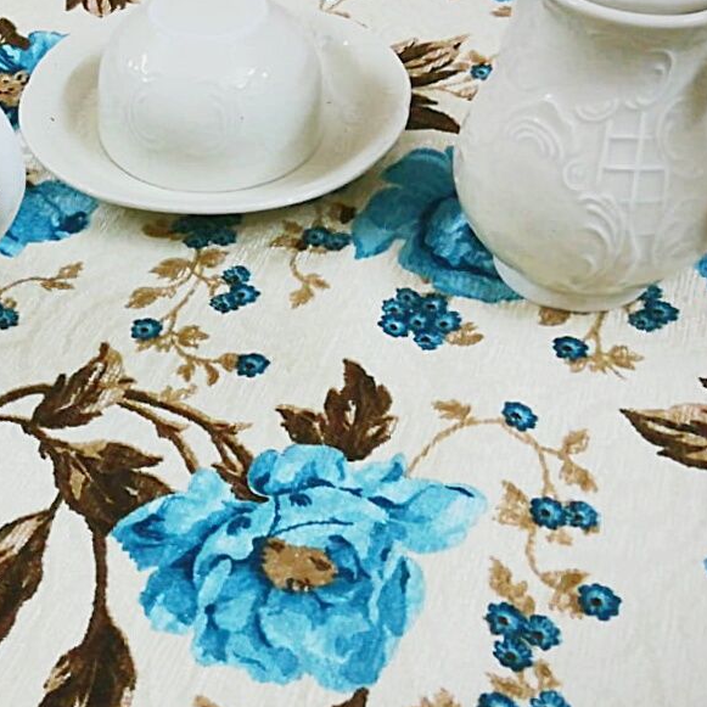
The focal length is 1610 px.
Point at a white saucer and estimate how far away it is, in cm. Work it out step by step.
Position in the image: (330, 163)
Edge pixels: (24, 135), (408, 111)
Size in pixels = sqrt((408 - 24)**2 + (135 - 111)**2) = 385 px
Real size ~ 16.3 cm
Depth = focal length * real size / size in pixels = 1610 * 16.3 / 385 = 68.2 cm
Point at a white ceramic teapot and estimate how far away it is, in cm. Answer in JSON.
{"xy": [629, 95], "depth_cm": 54.3}
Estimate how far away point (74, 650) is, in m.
0.521
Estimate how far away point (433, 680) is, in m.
0.506
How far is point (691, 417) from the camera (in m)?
0.573
